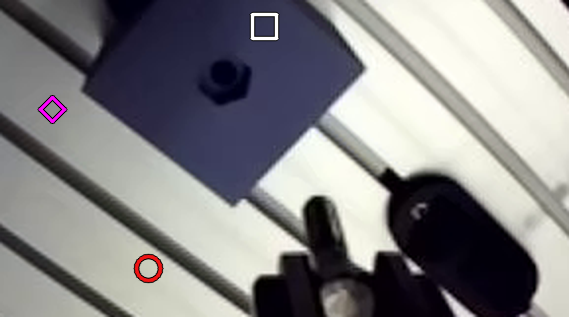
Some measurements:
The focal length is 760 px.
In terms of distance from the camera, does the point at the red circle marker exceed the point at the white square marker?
yes
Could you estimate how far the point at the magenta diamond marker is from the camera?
It's roughly 34.3 cm from the lens.
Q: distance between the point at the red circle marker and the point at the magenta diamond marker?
Looks like 9.7 cm.
